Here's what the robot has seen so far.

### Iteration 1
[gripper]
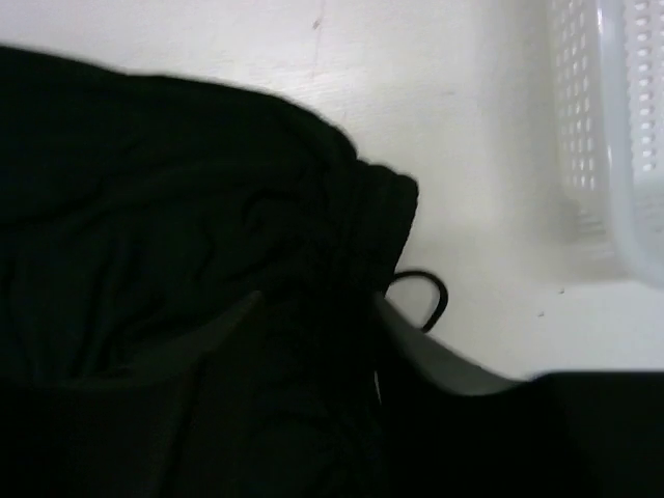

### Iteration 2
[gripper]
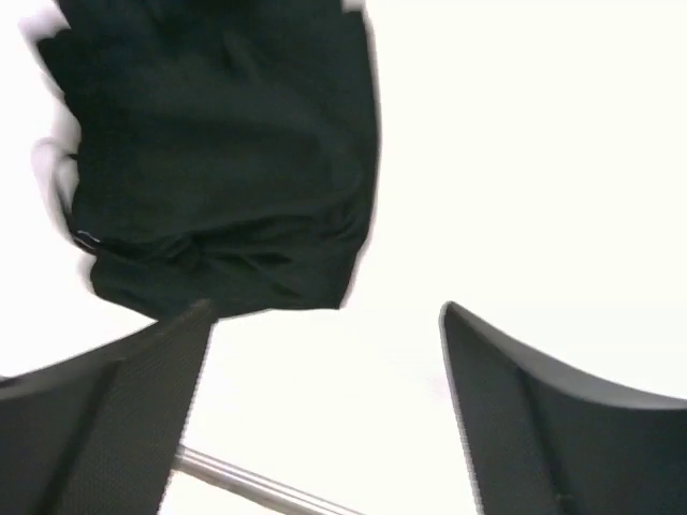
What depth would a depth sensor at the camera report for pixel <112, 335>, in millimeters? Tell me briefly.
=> 449 mm.
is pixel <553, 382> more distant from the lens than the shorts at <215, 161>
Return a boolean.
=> False
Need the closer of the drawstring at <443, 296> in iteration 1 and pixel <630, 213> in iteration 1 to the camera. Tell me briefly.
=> Pixel <630, 213> in iteration 1 sits closer.
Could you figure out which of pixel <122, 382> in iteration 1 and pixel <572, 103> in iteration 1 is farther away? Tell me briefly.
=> Pixel <572, 103> in iteration 1 is more distant.
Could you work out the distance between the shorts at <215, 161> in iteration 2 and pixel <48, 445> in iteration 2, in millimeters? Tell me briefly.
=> Approximately 334 mm.
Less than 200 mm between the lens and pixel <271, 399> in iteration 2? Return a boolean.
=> False
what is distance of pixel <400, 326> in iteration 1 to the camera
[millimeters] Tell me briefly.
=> I'd estimate 110 mm.
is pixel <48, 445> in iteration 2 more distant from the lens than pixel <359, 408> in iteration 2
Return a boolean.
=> False
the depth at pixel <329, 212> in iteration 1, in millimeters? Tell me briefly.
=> Approximately 269 mm.
